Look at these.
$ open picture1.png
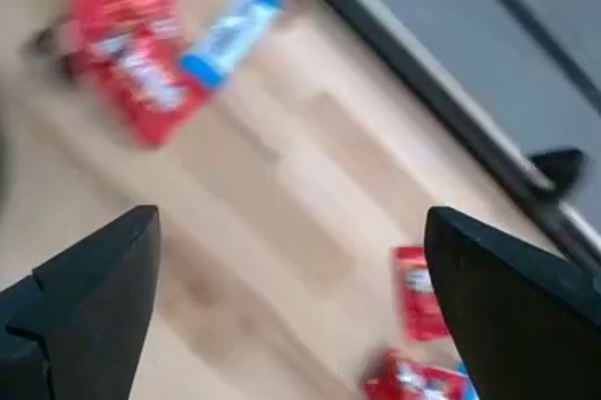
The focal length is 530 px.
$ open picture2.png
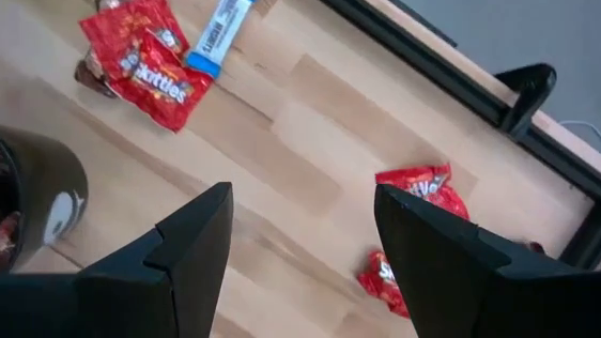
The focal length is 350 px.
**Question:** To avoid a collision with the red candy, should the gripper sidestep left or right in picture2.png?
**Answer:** right

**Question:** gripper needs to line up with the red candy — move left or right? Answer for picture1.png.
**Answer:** right

